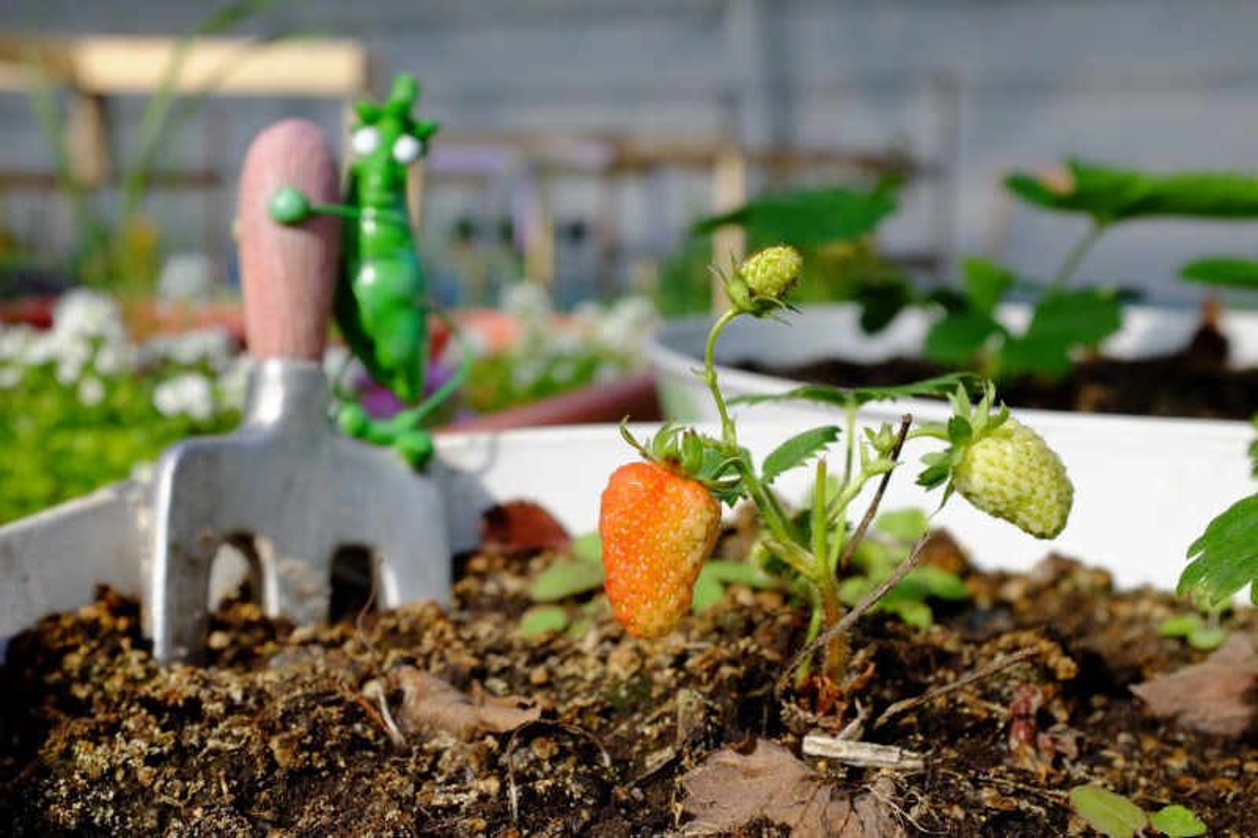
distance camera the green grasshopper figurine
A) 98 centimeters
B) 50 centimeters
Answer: B) 50 centimeters
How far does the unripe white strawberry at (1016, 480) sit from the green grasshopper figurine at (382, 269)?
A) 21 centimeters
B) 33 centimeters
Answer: A) 21 centimeters
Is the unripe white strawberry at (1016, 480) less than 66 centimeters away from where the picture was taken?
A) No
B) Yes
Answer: B) Yes
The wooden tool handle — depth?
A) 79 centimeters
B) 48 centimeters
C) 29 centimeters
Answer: B) 48 centimeters
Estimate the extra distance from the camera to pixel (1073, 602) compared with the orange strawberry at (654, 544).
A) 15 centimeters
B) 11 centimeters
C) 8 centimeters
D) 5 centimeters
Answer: A) 15 centimeters
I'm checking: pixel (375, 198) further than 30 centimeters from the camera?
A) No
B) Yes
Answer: B) Yes
